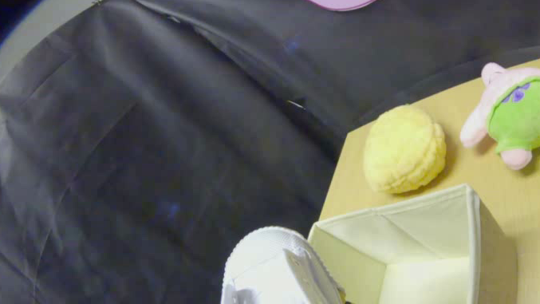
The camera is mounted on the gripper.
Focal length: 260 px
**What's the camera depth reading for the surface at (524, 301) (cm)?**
12.9 centimeters.

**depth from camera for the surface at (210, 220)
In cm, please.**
73.5 centimeters.

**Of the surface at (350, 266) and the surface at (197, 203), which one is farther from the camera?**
The surface at (197, 203).

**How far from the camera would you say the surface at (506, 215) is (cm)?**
22.0 centimeters.

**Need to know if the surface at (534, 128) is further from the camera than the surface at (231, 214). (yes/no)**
No.

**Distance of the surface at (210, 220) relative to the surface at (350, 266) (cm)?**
53.1 centimeters.

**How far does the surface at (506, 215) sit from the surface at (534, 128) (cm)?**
13.9 centimeters.

